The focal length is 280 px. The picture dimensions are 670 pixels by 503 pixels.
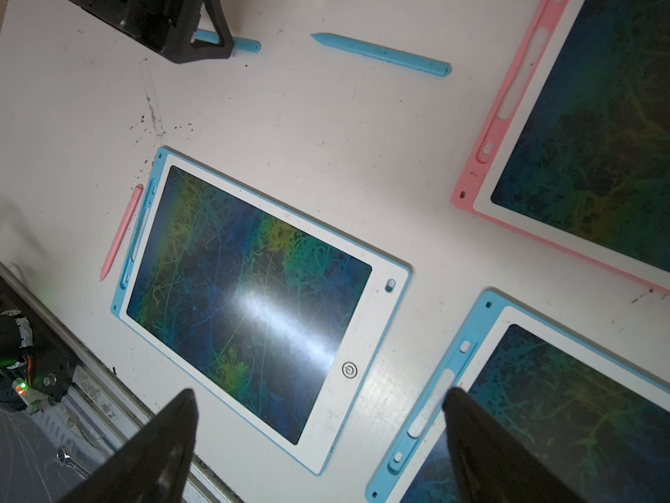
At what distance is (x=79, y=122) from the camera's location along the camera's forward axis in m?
0.326

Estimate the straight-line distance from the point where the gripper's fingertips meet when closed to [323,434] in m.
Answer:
0.182

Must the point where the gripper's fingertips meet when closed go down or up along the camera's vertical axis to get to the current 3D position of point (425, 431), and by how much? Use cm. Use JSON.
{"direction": "down", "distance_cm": 8.1}

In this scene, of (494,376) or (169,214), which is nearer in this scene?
(494,376)

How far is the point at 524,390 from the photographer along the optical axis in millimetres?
208

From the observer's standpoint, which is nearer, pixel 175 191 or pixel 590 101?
pixel 590 101

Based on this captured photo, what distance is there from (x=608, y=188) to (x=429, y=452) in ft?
0.696

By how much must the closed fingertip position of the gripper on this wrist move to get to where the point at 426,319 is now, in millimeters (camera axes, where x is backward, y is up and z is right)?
(-131, 1, 77)

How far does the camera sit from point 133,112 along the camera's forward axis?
0.300 meters

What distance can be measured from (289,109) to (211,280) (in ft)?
0.561

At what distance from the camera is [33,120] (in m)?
0.351

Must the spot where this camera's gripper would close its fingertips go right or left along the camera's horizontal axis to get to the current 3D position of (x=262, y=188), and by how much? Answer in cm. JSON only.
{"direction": "left", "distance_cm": 6.2}

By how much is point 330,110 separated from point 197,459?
1.151ft

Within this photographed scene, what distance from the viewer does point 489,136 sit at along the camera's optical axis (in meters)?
0.214

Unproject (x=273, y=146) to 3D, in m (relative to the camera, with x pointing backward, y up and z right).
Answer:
(-0.257, 0.091, -0.058)

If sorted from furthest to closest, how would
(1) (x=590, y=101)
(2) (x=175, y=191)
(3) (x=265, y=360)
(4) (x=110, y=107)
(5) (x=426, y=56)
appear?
(4) (x=110, y=107)
(2) (x=175, y=191)
(3) (x=265, y=360)
(5) (x=426, y=56)
(1) (x=590, y=101)

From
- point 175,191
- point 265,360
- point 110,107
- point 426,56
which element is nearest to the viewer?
point 426,56

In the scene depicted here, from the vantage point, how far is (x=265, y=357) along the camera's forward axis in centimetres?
26.1

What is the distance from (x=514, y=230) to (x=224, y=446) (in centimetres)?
31.6

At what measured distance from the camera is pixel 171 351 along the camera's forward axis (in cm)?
29.1

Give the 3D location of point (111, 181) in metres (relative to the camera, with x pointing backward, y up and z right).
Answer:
(-0.312, 0.077, -0.266)

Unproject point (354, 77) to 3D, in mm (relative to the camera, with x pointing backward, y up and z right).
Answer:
(-237, 137, 16)

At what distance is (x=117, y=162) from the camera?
1.013 ft

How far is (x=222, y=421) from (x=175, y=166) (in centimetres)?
25.0

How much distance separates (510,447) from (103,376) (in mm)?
421

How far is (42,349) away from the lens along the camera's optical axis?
336mm

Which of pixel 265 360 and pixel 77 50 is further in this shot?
pixel 77 50
